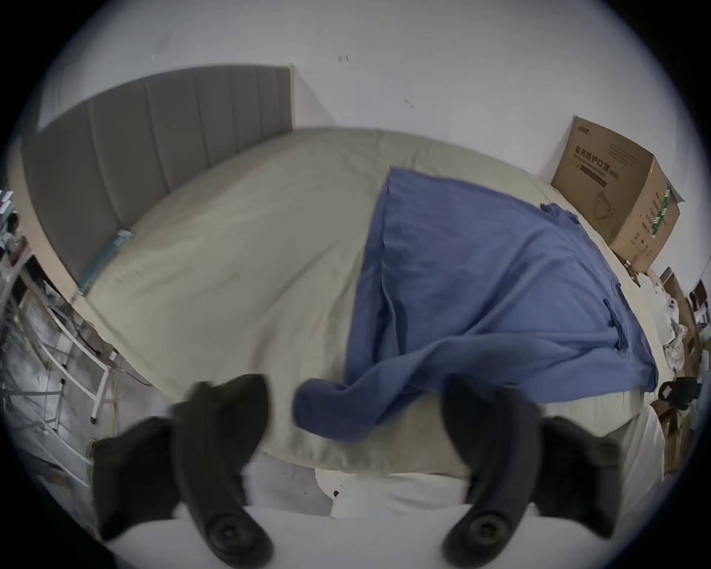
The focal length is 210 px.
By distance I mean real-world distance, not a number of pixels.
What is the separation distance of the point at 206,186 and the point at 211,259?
28.2 centimetres

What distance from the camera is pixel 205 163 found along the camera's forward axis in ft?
1.42

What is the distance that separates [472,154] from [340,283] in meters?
0.93

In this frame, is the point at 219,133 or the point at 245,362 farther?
the point at 219,133

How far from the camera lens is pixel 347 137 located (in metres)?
0.62

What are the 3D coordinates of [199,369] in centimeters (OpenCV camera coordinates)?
(-11.2, 6.0, 11.7)

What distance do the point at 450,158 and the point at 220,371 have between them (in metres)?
0.74

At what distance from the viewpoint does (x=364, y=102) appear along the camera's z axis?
76.2 cm

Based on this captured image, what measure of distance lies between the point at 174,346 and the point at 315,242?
16.7cm

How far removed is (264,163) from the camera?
1.346 feet

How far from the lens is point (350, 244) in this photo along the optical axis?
214 mm

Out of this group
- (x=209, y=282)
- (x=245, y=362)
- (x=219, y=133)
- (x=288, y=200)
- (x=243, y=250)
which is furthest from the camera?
(x=219, y=133)

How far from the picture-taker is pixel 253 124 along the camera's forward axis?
0.56 meters

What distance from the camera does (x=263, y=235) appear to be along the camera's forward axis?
0.22m

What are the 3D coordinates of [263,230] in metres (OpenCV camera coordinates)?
(-0.109, -0.064, 0.227)

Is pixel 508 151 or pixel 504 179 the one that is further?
pixel 508 151

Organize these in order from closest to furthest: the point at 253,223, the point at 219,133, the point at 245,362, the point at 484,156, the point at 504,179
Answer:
the point at 245,362
the point at 253,223
the point at 219,133
the point at 504,179
the point at 484,156

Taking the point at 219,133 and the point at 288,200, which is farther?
the point at 219,133

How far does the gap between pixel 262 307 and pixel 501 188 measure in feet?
1.91

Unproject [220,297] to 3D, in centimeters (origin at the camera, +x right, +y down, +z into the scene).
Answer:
(-11.9, 1.0, 16.0)

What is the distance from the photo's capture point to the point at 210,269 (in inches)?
7.11

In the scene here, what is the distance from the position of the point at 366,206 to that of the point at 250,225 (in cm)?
15.2

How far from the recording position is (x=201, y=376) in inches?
4.48
